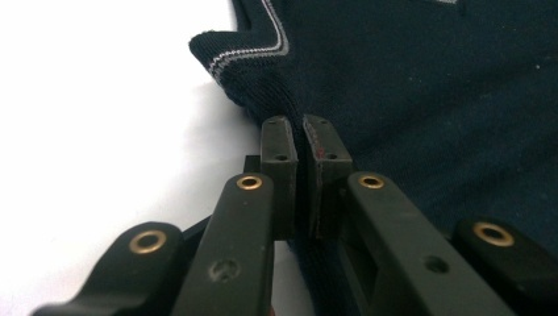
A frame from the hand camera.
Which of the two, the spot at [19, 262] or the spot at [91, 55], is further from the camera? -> the spot at [91, 55]
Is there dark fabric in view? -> Yes, dark navy fabric.
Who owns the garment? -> I can't tell from the photo who owns it.
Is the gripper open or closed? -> The gripper is nearly closed, with its fingertips close together on a fold of the fabric.
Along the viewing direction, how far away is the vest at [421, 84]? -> approximately 20.1 cm
